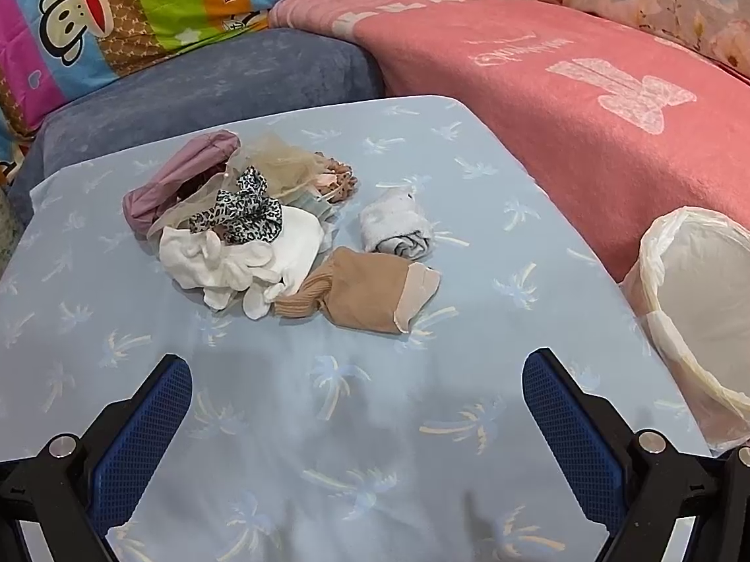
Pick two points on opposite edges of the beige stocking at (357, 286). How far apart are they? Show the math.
Real size ≈ 5.8 cm
Endpoints: (351, 328), (363, 252)
Size in the image = √((363 − 351)² + (328 − 252)²) = 77 px
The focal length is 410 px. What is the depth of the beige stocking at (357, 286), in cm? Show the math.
Depth = focal length × real size ÷ size in the image = 410 × 5.8 ÷ 77 = 30.9 cm
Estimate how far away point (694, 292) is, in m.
0.388
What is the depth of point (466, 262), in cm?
34.4
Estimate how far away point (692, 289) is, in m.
0.389
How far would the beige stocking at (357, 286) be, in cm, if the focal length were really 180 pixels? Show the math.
Depth = focal length × real size ÷ size in the image = 180 × 5.8 ÷ 77 = 13.6 cm
